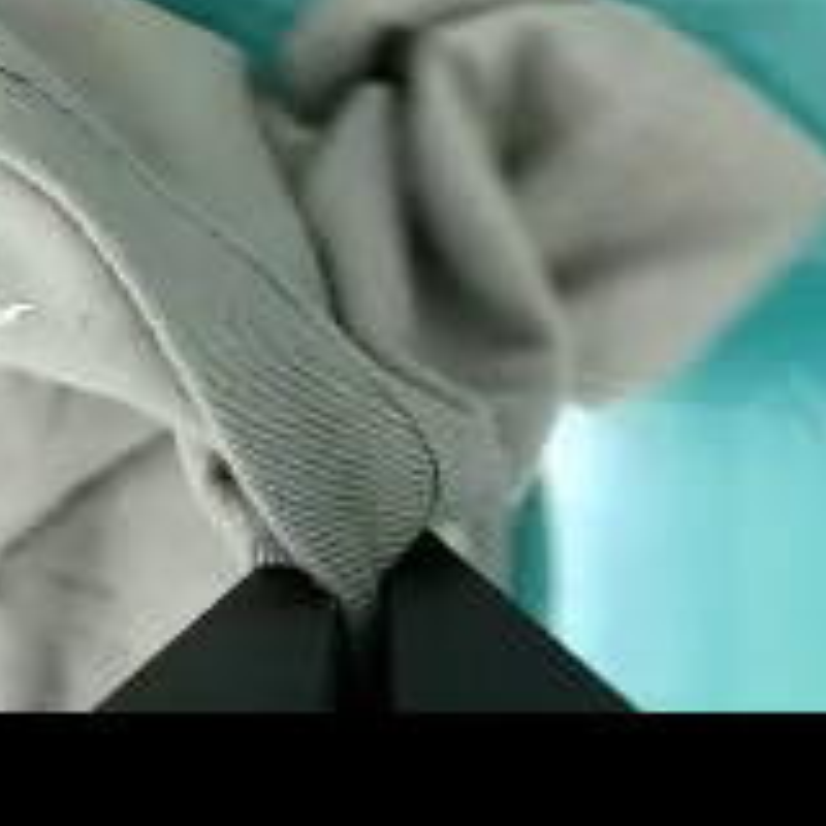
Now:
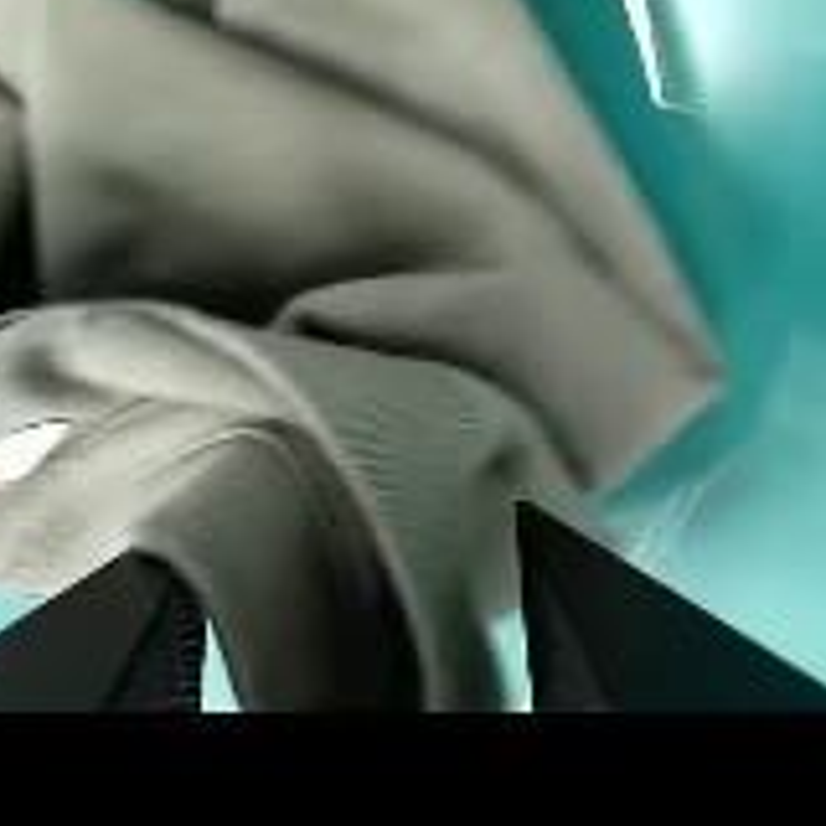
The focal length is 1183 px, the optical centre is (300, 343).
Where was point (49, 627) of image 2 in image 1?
on the gripper
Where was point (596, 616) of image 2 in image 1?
on the gripper
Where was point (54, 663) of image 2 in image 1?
on the gripper
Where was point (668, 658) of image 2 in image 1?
on the gripper
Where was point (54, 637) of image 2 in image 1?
on the gripper
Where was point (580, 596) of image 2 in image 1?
on the gripper
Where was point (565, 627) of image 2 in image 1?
on the gripper
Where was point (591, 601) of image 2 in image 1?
on the gripper
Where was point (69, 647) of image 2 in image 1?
on the gripper
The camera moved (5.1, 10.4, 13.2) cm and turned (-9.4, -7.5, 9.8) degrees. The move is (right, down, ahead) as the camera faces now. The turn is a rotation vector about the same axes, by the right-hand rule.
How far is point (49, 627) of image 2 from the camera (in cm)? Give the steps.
Match in image 1: it moves with the camera, so can't triangulate
Depth by eye ≈ 14.8 cm
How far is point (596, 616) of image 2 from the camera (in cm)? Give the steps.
Match in image 1: it moves with the camera, so can't triangulate
Depth by eye ≈ 15.1 cm
